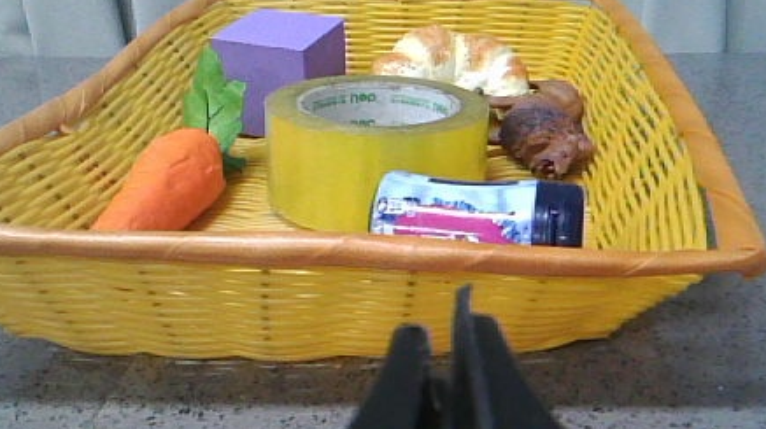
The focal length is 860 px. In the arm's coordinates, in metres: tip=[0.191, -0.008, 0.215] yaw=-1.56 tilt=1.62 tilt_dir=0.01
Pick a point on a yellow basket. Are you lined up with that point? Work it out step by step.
Yellow basket: pixel (316, 281)
Going straight down, the gripper lands: below the image
Error right in the image ≈ -0.043 m
Error up in the image ≈ 0.138 m
Image right, in the arm's axes = (cos(yaw), sin(yaw)) = (cos(-1.56), sin(-1.56)) = (0.011, -1.000)
Image up, in the arm's axes = (-sin(yaw), cos(yaw)) = (1.000, 0.011)
Move = error right × image right + error up × image up = -0.043 × (0.011, -1.000) + 0.138 × (1.000, 0.011) = (0.138, 0.045) m
Goal = tip + move = (0.191, -0.008) + (0.138, 0.045) = (0.329, 0.037) m
Distance to move = √(0.138² + 0.045²) = 0.145 m
Lined up (within 0.02 m)? 0.145 ≥ 0.02, so no
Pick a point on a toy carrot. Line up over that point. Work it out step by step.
Toy carrot: pixel (165, 179)
Going straight down, the gripper lands: below the image
Error right in the image ≈ -0.128 m
Error up in the image ≈ 0.262 m
Image right, in the arm's axes = (cos(yaw), sin(yaw)) = (cos(-1.56), sin(-1.56)) = (0.011, -1.000)
Image up, in the arm's axes = (-sin(yaw), cos(yaw)) = (1.000, 0.011)
Move = error right × image right + error up × image up = -0.128 × (0.011, -1.000) + 0.262 × (1.000, 0.011) = (0.261, 0.131) m
Goal = tip + move = (0.191, -0.008) + (0.261, 0.131) = (0.452, 0.123) m
Distance to move = √(0.261² + 0.131²) = 0.292 m
Already lined up (within 0.02 m)? 0.292 ≥ 0.02, so no
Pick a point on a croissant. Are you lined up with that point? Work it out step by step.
Croissant: pixel (454, 63)
Going straight down, the gripper lands: below the image
Error right in the image ≈ 0.004 m
Error up in the image ≈ 0.405 m
Image right, in the arm's axes = (cos(yaw), sin(yaw)) = (cos(-1.56), sin(-1.56)) = (0.011, -1.000)
Image up, in the arm's axes = (-sin(yaw), cos(yaw)) = (1.000, 0.011)
Move = error right × image right + error up × image up = 0.004 × (0.011, -1.000) + 0.405 × (1.000, 0.011) = (0.405, 0.000) m
Goal = tip + move = (0.191, -0.008) + (0.405, 0.000) = (0.596, -0.008) m
Distance to move = √(0.405² + 0.000²) = 0.405 m
Lined up (within 0.02 m)? 0.405 ≥ 0.02, so no
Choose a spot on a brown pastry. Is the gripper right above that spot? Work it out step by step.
Brown pastry: pixel (542, 128)
Going straight down, the gripper lands: below the image
Error right in the image ≈ 0.049 m
Error up in the image ≈ 0.336 m
Image right, in the arm's axes = (cos(yaw), sin(yaw)) = (cos(-1.56), sin(-1.56)) = (0.011, -1.000)
Image up, in the arm's axes = (-sin(yaw), cos(yaw)) = (1.000, 0.011)
Move = error right × image right + error up × image up = 0.049 × (0.011, -1.000) + 0.336 × (1.000, 0.011) = (0.337, -0.045) m
Goal = tip + move = (0.191, -0.008) + (0.337, -0.045) = (0.528, -0.053) m
Distance to move = √(0.337² + (-0.045)²) = 0.340 m
Lined up (within 0.02 m)? 0.340 ≥ 0.02, so no
